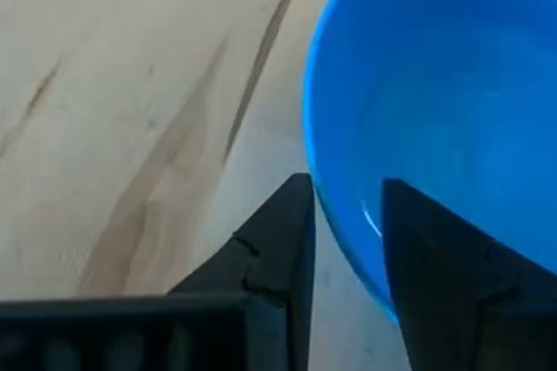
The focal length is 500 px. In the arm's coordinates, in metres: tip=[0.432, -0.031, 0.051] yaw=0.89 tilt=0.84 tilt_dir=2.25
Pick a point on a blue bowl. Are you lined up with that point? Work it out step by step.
Blue bowl: pixel (545, 81)
Going straight down, the gripper lands at: (316, 235)
Offset right in the image: about 0.068 m
Offset up in the image: about 0.045 m
Image right, in the arm's axes = (cos(yaw), sin(yaw)) = (cos(0.89), sin(0.89)) = (0.629, 0.777)
Image up, in the arm's axes = (-sin(yaw), cos(yaw)) = (-0.777, 0.629)
Move = offset right * image right + offset up * image up = 0.068 * (0.629, 0.777) + 0.045 * (-0.777, 0.629) = (0.008, 0.081) m
Goal = tip + move = (0.432, -0.031) + (0.008, 0.081) = (0.440, 0.050) m
Distance to move = sqrt(0.008^2 + 0.081^2) = 0.081 m
Lined up (within 0.02 m)? 0.081 >= 0.02, so no
